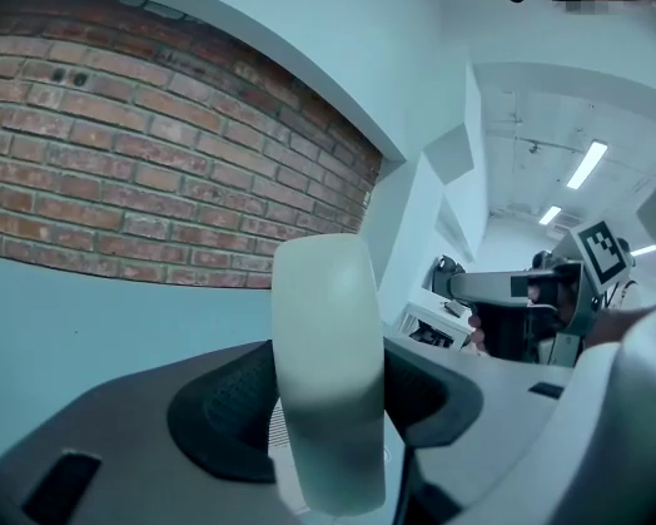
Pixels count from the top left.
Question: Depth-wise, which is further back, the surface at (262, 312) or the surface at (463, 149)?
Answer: The surface at (463, 149)

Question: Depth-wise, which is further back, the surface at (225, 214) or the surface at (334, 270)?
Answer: The surface at (225, 214)

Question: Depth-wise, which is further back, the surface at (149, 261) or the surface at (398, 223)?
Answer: The surface at (398, 223)

